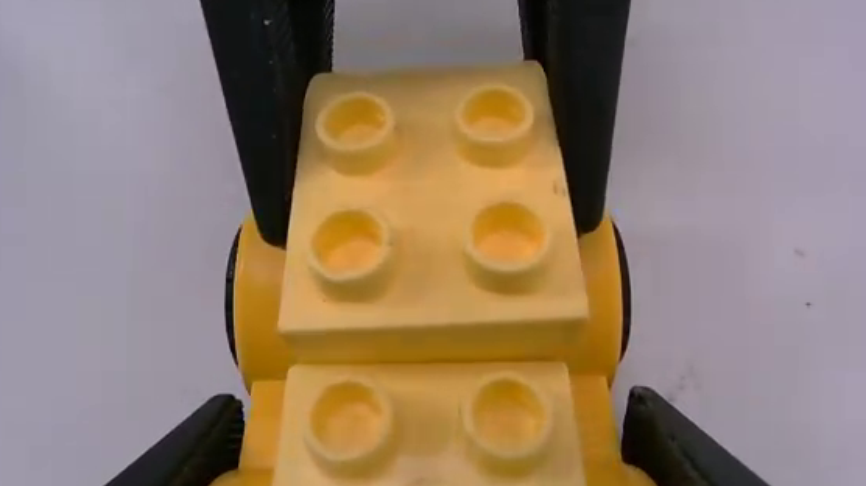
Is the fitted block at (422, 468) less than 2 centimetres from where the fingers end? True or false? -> false
